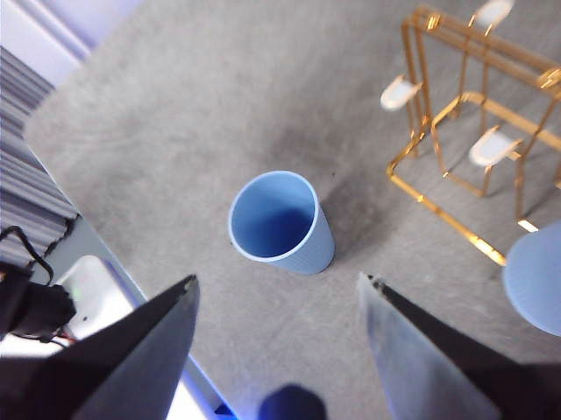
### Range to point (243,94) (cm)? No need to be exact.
Roughly 55 cm from the viewpoint.

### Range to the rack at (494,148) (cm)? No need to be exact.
Roughly 26 cm from the viewpoint.

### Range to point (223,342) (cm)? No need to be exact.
Roughly 42 cm from the viewpoint.

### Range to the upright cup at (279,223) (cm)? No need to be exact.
Roughly 42 cm from the viewpoint.

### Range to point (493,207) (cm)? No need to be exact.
Roughly 38 cm from the viewpoint.

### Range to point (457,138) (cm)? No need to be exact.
Roughly 42 cm from the viewpoint.

